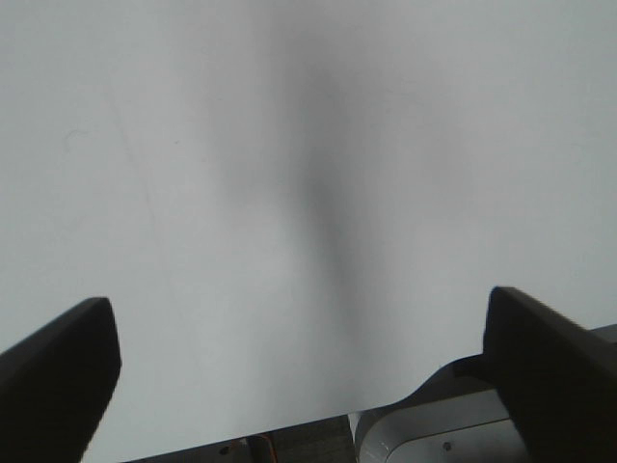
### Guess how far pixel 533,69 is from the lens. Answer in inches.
roughly 12.4 in

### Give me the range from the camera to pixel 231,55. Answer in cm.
roughly 30.8 cm

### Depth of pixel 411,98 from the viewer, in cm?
roughly 31.5 cm

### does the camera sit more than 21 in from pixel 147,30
no

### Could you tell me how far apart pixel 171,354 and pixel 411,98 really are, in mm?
roughly 243 mm

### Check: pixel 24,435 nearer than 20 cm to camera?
yes

